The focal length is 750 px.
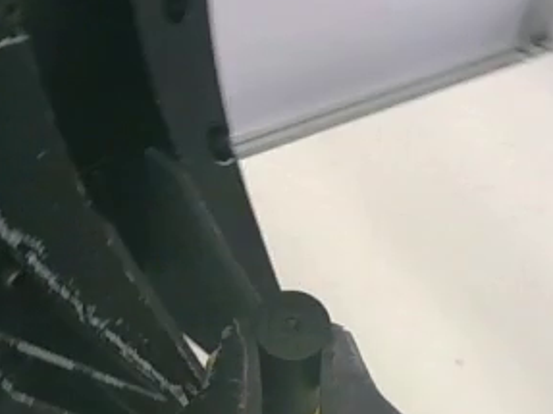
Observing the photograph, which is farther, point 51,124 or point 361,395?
point 51,124

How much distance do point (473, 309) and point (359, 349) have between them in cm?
11.6

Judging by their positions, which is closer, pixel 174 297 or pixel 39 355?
pixel 39 355

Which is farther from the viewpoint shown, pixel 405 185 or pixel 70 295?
pixel 405 185

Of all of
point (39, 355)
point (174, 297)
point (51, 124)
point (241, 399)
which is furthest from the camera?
point (174, 297)

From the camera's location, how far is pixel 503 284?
68.7 centimetres

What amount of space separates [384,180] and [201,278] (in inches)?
23.44

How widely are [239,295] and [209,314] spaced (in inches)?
0.76

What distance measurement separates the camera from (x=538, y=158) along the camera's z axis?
2.629ft

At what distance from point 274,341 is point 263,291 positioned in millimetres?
50

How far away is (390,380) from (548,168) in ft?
1.061

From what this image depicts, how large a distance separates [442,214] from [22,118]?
633 mm

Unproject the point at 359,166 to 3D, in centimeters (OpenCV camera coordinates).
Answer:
(8.6, -4.1, 77.6)

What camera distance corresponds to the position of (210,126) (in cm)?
17.7

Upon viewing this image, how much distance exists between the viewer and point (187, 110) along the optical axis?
0.171 m

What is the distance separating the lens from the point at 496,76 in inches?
35.03

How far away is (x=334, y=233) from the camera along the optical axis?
713 mm

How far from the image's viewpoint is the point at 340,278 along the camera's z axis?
2.230 ft

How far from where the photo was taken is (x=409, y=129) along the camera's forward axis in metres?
0.818

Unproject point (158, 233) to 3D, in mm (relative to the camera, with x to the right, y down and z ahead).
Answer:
(-29, 7, 191)

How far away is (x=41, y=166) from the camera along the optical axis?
0.484 feet

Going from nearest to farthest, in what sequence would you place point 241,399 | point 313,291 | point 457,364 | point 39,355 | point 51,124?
1. point 241,399
2. point 51,124
3. point 39,355
4. point 457,364
5. point 313,291

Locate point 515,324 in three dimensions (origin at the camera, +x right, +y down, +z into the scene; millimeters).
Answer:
(213, 105, 658)
